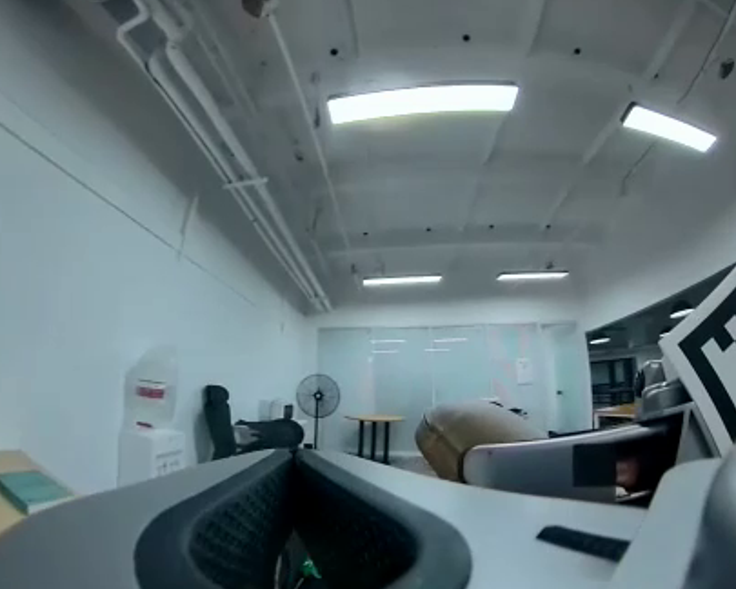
Say the depth of point (293,122). I need it in centimeters. 293
Depth estimate for point (478,309), please. I need it in centimeters. 614
What distance separates point (200,251) from the camera, in centimeters? 232
Which sits closer to the camera, point (159,220) or point (155,426), in this frame? point (155,426)
what is distance of point (317,89) to the camera
I need it in centimeters. 243
